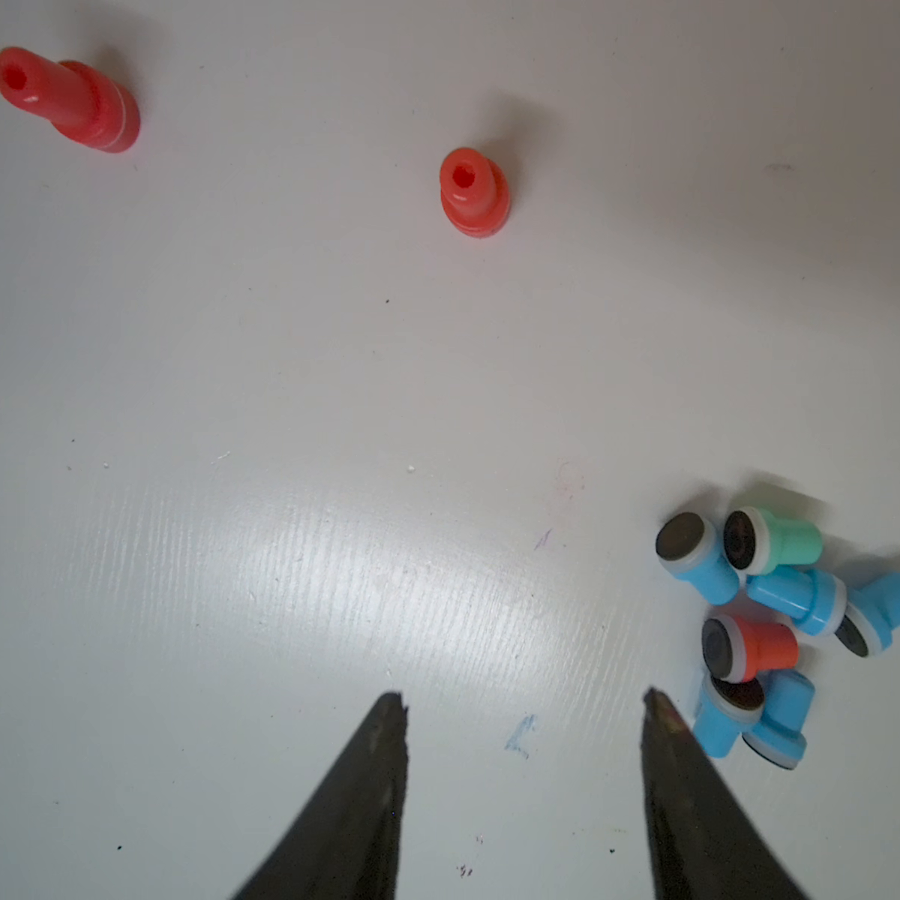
Operator: Estimate the vertical offset, in the gripper frame, from the end-effector axis to the red cap located at (66,91).
Robot: 0.11m up
Operator: Estimate the vertical offset, in the gripper frame, from the end-effector axis to the blue cap located at (775,739).
Robot: 0.12m down
Operator: Determine the left-right offset of the red cap located at (66,91) from the fingertips.
Robot: 0.16m to the left
